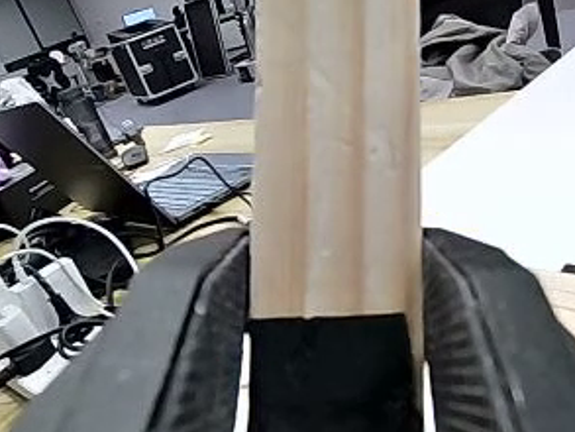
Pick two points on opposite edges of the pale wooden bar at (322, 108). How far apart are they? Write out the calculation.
Actual size ~ 2.7 cm
Edge pixels: (258, 108), (418, 108)
Size in pixels = 418 - 258 = 160 px
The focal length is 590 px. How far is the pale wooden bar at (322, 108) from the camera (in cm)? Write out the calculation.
Distance = focal length * actual size / size in pixels = 590 * 2.7 / 160 = 10.0 cm
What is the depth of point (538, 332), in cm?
6.7
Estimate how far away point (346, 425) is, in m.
0.093
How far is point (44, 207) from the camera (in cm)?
113.6
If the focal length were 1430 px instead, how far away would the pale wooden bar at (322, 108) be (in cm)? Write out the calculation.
Distance = focal length * actual size / size in pixels = 1430 * 2.7 / 160 = 24.1 cm
